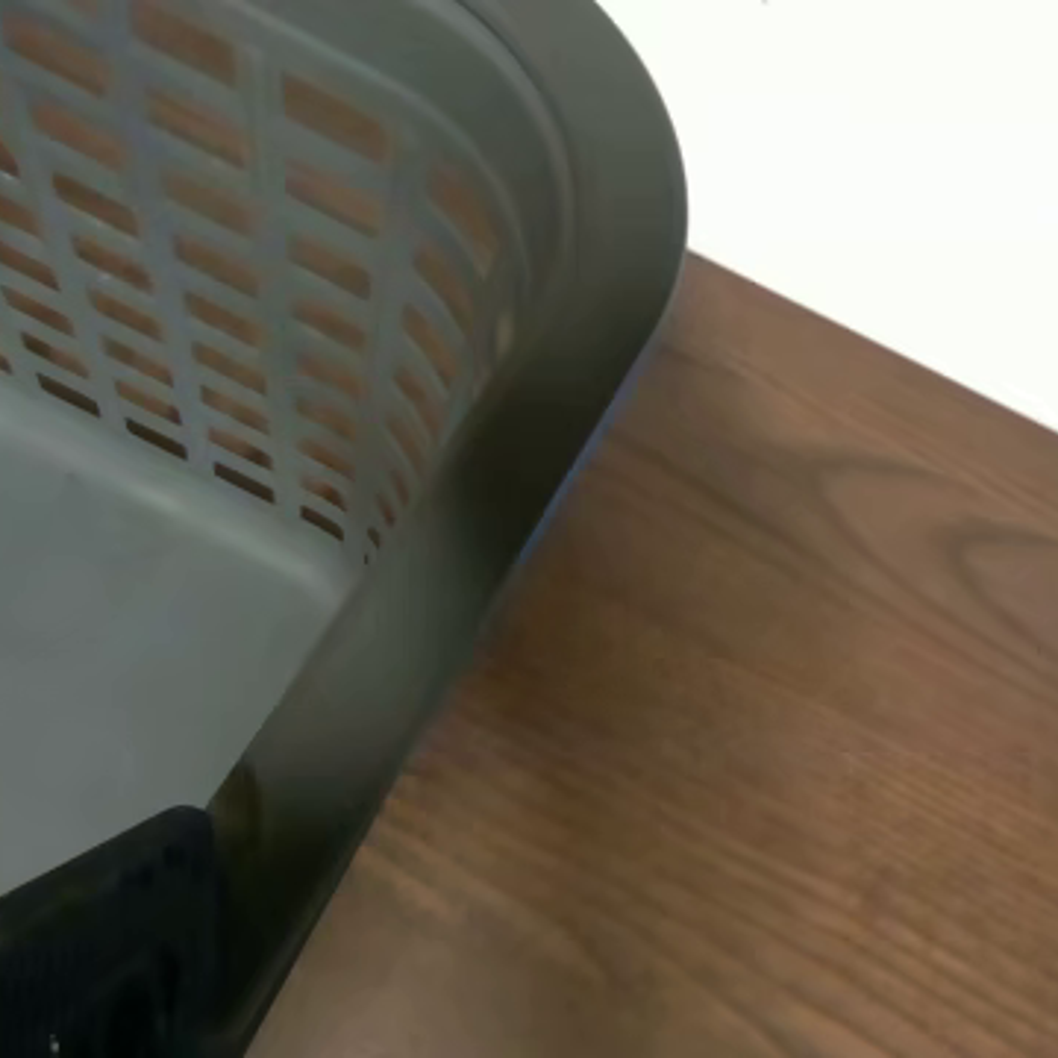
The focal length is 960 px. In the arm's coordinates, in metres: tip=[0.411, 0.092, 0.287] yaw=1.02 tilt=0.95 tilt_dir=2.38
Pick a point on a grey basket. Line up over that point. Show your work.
Grey basket: pixel (201, 265)
Where the gripper would land: (437, 964)
Gap right in the picture ≈ -0.094 m
Gap up in the picture ≈ 0.166 m
Picture right, in the arm's axes = (cos(yaw), sin(yaw)) = (cos(1.02), sin(1.02)) = (0.523, 0.852)
Picture up, in the arm's axes = (-sin(yaw), cos(yaw)) = (-0.852, 0.523)
Move = gap right × picture right + gap up × picture up = -0.094 × (0.523, 0.852) + 0.166 × (-0.852, 0.523) = (-0.191, 0.007) m
Goal = tip + move = (0.411, 0.092) + (-0.191, 0.007) = (0.220, 0.099) m
Distance to move = √((-0.191)² + 0.007²) = 0.191 m
Lined up already (within 0.02 m)? 0.191 ≥ 0.02, so no
